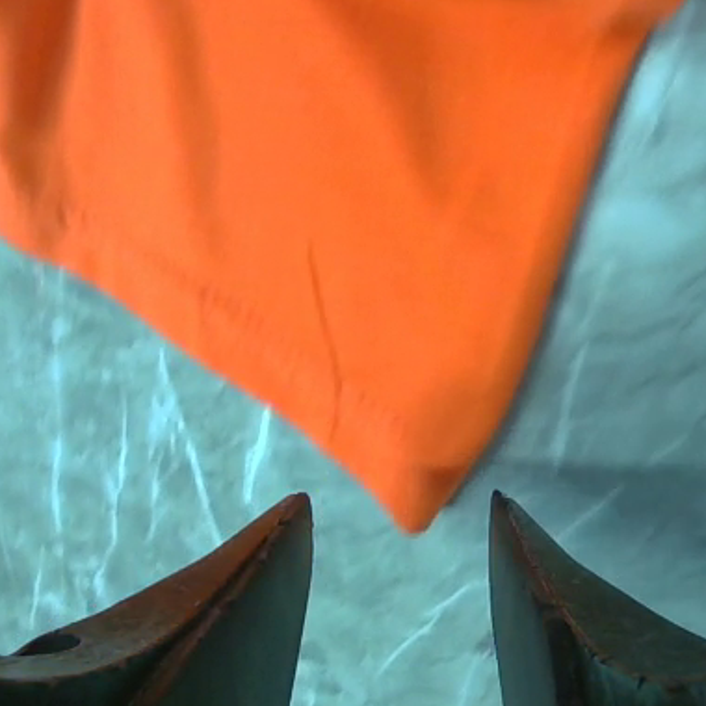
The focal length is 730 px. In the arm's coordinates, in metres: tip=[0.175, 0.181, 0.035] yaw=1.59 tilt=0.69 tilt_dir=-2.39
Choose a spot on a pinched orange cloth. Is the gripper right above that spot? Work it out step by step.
Pinched orange cloth: pixel (324, 183)
Going straight down, the gripper lands at: (451, 473)
Gap right in the image ≈ -0.032 m
Gap up in the image ≈ 0.063 m
Image right, in the arm's axes = (cos(yaw), sin(yaw)) = (cos(1.59), sin(1.59)) = (-0.019, 1.000)
Image up, in the arm's axes = (-sin(yaw), cos(yaw)) = (-1.000, -0.019)
Move = gap right * image right + gap up * image up = -0.032 * (-0.019, 1.000) + 0.063 * (-1.000, -0.019) = (-0.062, -0.033) m
Target = tip + move = (0.175, 0.181) + (-0.062, -0.033) = (0.113, 0.148) m
Length of the move = sqrt((-0.062)^2 + (-0.033)^2) = 0.070 m
Lined up (within 0.02 m)? 0.070 >= 0.02, so no
